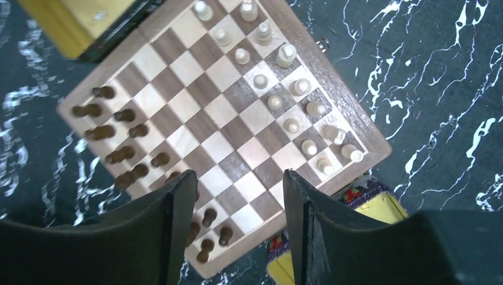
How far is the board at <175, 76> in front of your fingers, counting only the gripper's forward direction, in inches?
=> 6.5 inches more.
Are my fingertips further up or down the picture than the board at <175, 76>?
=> In the picture, the fingertips appear further down.
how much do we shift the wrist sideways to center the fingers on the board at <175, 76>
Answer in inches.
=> Probably 3.0 inches to the left.
